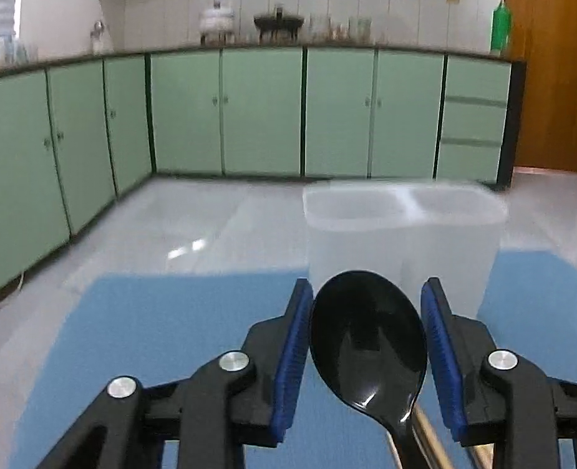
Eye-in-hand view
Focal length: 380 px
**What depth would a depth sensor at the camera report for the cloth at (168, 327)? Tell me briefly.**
Around 0.33 m.

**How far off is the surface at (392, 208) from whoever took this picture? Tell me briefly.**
That's 0.28 m.

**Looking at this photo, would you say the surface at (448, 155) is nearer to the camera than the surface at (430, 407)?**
No.

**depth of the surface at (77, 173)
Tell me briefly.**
Close to 1.48 m.

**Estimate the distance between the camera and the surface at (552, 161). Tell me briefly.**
The camera is 2.23 m from the surface at (552, 161).

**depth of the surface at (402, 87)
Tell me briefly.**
It's roughly 1.76 m from the lens.

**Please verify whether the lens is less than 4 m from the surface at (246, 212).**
Yes.

